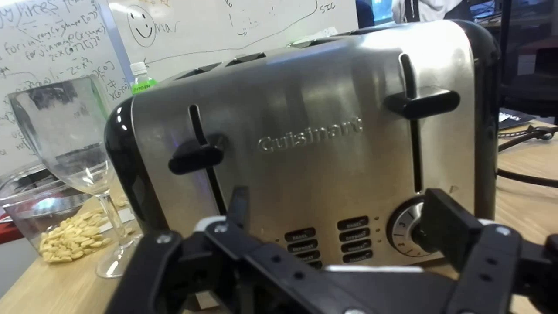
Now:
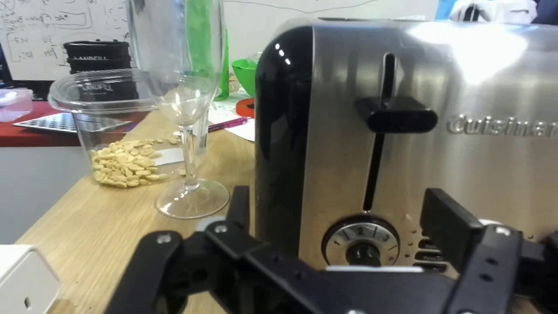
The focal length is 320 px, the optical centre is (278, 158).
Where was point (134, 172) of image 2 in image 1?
[80, 243]
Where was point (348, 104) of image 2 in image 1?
[173, 151]
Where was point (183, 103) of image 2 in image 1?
[95, 174]
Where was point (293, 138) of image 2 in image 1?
[145, 189]
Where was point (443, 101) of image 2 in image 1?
[247, 130]
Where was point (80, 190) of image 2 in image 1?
[29, 275]
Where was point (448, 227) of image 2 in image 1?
on the gripper
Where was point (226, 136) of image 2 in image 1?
hidden
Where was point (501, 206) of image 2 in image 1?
[340, 199]
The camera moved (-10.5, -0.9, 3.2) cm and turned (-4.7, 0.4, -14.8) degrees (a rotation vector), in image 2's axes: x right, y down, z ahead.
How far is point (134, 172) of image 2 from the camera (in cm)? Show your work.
In image 1: (80, 243)
Lens distortion: small
Without the rotation = (80, 243) rotated by (4.7, -0.4, 14.8) degrees = (68, 163)
Parallax in x = 68 - 134 = -66 px
Pixels from centre = 68 - 278 = -210 px
Depth = (focal length * move right - pixels from centre * move ahead) / parallax = (320 * (-10.5) - (-210) * 3.2) / (-66) = (-3360 - (-672)) / (-66) = -2688 / (-66) = 40.7 cm
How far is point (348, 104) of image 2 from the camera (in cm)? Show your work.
In image 1: (173, 151)
Lens distortion: small
Without the rotation = (173, 151) rotated by (4.7, -0.4, 14.8) degrees = (178, 98)
Parallax in x = 178 - 348 = -170 px
Pixels from centre = 178 - 278 = -100 px
Depth = (focal length * move right - pixels from centre * move ahead) / parallax = (320 * (-10.5) - (-100) * 3.2) / (-170) = (-3360 - (-320)) / (-170) = -3040 / (-170) = 17.9 cm
